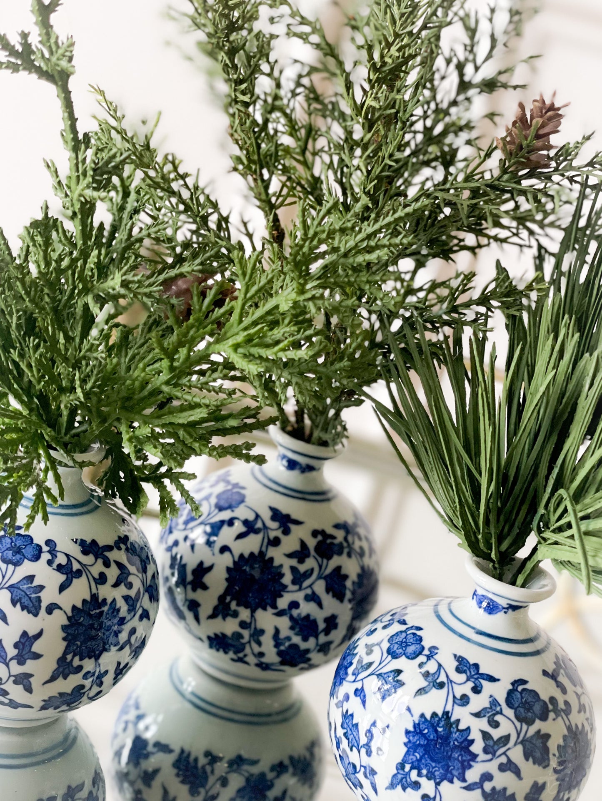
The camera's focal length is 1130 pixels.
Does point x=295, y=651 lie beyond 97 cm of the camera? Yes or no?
no
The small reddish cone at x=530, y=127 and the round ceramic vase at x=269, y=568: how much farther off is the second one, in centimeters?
6.6 cm
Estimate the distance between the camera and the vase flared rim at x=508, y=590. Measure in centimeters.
43.1 cm
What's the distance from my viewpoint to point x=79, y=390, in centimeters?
39.5 cm
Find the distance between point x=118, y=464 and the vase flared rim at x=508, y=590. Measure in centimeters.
15.7 cm
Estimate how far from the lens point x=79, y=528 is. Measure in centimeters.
43.0 cm
